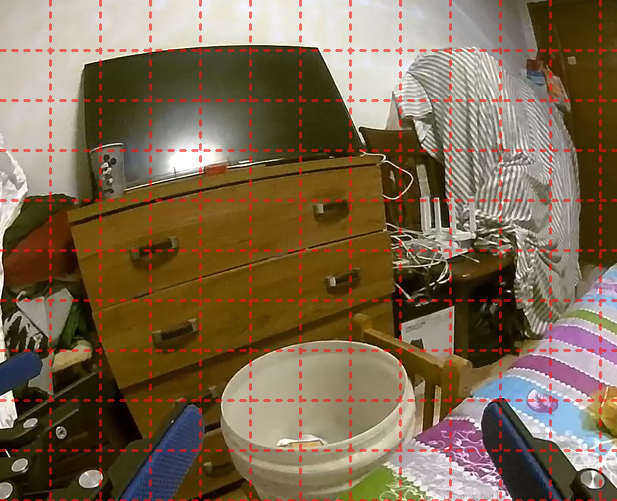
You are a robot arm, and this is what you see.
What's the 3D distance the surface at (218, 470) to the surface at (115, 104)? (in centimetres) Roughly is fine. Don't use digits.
one hundred two centimetres

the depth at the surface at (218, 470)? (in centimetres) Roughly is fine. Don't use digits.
seventy-six centimetres

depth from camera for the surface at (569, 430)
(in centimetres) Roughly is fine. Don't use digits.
twenty-seven centimetres

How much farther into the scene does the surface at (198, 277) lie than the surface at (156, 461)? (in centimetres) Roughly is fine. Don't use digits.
sixty-six centimetres

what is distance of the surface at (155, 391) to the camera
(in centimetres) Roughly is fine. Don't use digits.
seventy-one centimetres

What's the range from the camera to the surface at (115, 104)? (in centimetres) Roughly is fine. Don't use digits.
eighty-six centimetres

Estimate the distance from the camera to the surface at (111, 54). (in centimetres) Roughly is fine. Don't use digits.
ninety centimetres

